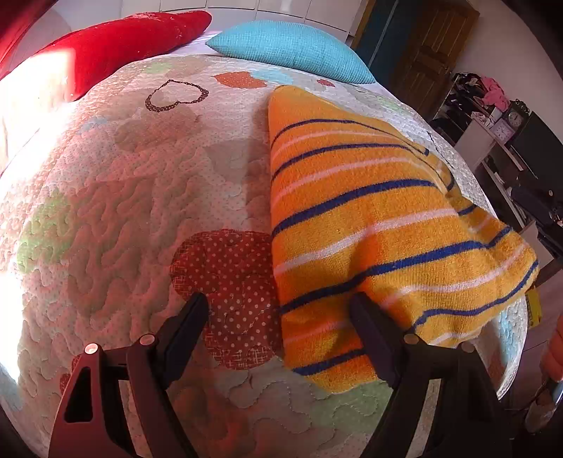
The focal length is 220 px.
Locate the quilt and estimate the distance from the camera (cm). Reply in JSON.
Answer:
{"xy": [123, 211], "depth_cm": 14.0}

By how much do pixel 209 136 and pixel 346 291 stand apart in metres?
0.20

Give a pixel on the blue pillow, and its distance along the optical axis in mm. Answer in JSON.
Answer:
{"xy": [292, 49], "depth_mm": 370}

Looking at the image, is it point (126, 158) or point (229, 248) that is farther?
point (126, 158)

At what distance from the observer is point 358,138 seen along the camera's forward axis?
135 millimetres

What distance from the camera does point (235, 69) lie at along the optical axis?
33.6 cm

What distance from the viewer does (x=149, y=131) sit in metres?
0.20

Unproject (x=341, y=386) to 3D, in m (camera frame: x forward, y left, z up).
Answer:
(0.089, -0.033, -0.079)

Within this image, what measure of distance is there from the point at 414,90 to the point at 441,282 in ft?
9.79

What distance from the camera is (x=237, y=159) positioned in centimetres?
19.4

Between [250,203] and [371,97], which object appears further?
[371,97]

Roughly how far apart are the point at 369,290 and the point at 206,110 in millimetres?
278

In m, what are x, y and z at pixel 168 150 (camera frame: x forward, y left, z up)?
(0.186, 0.111, 0.085)

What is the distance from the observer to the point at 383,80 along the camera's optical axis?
2308 millimetres

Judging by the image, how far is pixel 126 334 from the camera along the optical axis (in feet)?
0.32

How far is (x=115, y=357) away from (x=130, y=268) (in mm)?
78

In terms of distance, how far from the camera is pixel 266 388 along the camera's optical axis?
100 mm

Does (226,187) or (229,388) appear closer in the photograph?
(229,388)

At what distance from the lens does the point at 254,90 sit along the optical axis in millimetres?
289
